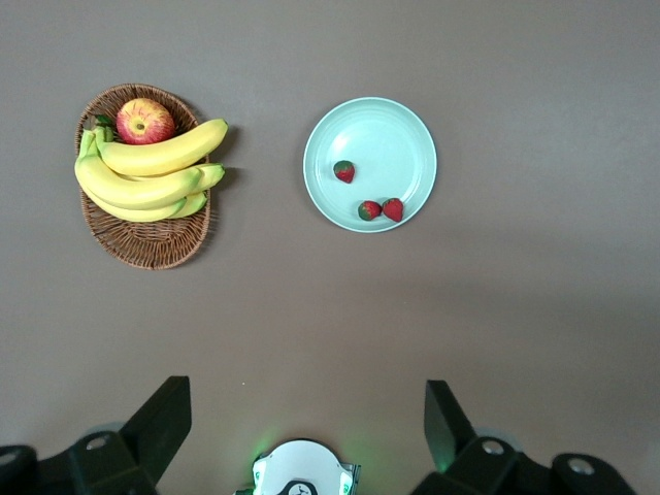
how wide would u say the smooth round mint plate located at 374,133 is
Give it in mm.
199 millimeters

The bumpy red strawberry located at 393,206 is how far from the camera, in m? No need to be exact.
The camera is 0.60 meters from the bumpy red strawberry located at 393,206.

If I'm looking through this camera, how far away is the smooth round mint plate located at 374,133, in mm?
The smooth round mint plate located at 374,133 sits about 603 millimeters away.

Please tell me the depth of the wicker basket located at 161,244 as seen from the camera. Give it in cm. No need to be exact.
Close to 65 centimeters.

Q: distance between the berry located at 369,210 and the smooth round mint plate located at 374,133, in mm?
My estimate is 117 millimeters.

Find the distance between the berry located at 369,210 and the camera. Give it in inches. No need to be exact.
24 inches or so.

